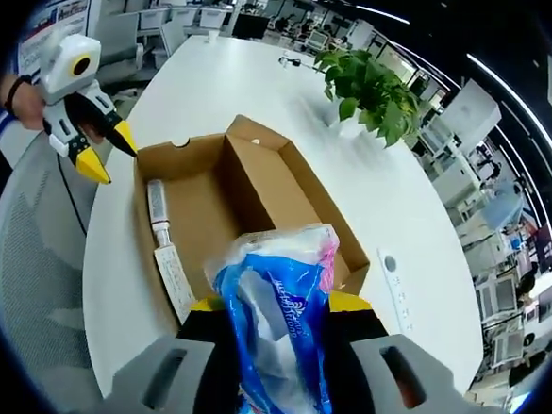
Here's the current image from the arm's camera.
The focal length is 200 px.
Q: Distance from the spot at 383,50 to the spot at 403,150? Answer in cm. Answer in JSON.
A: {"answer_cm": 573}
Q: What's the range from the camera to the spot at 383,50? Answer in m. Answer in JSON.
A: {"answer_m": 3.76}
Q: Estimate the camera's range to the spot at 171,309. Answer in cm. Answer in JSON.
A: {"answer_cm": 17}
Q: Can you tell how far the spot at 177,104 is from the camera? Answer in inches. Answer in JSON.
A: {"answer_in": 18}
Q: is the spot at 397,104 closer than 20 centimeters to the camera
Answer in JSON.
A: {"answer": false}
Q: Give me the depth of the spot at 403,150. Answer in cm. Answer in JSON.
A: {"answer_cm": 79}
